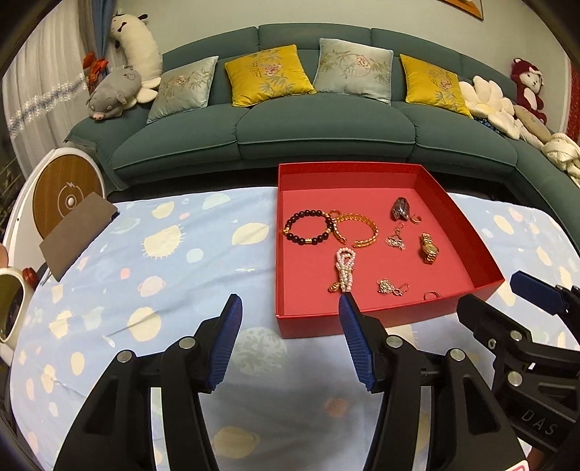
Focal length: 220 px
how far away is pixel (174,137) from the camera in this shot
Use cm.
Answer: Its depth is about 78.5 cm.
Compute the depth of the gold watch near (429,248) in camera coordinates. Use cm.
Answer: Estimated at 23.7 cm.
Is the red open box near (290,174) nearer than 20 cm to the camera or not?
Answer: No
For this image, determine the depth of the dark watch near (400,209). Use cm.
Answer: It's about 29.2 cm away.
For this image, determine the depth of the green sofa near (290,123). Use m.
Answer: Depth: 0.746 m.
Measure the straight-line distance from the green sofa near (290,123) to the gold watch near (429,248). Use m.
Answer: Approximately 0.699 m.
